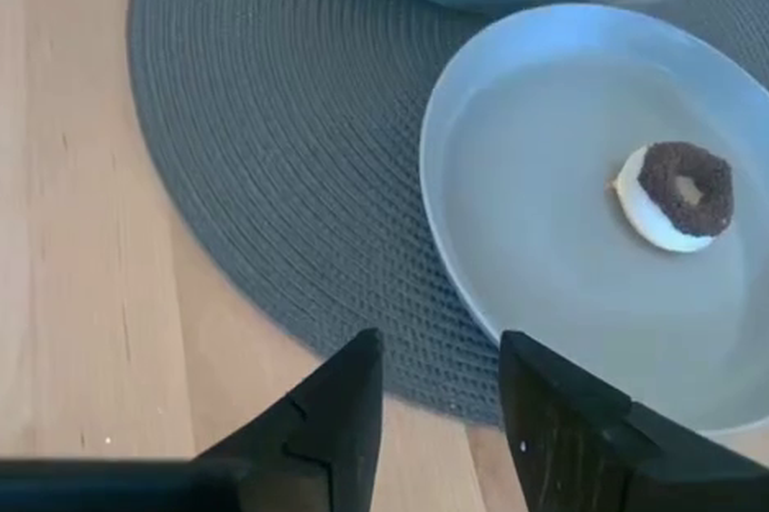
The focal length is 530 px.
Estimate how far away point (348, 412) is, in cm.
7.2
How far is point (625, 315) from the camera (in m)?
0.219
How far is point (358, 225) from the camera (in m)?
0.212
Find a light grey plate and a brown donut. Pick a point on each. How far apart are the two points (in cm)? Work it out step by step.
Light grey plate: at (705, 329), depth ≈ 22.4 cm
Brown donut: at (676, 158), depth ≈ 22.6 cm
Offset across the image ≈ 7.4 cm
Depth offset = 22.6 - 22.4 = 0.2 cm
Distance = √(offset across the image² + depth offset²) = √(7.4² + 0.2²) = 7.4 cm
